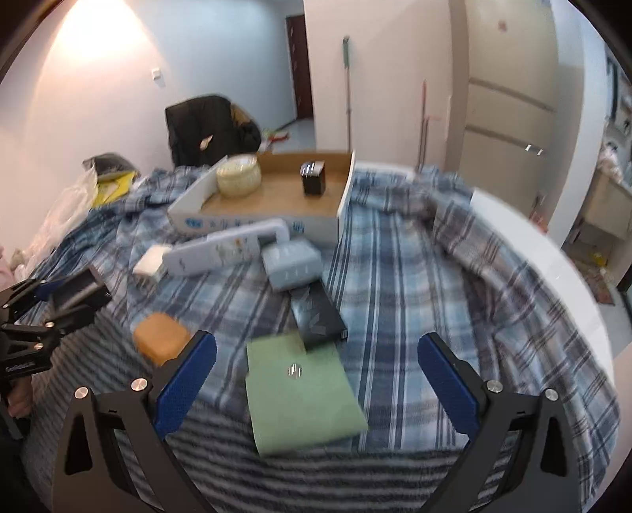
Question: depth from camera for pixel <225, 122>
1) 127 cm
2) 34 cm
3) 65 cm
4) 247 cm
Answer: 1)

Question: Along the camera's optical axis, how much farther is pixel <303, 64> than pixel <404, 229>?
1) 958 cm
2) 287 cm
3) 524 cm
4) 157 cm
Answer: 2)

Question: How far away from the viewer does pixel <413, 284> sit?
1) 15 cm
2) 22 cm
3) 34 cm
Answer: 2)

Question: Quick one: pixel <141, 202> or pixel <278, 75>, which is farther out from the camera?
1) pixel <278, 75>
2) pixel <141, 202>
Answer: 1)

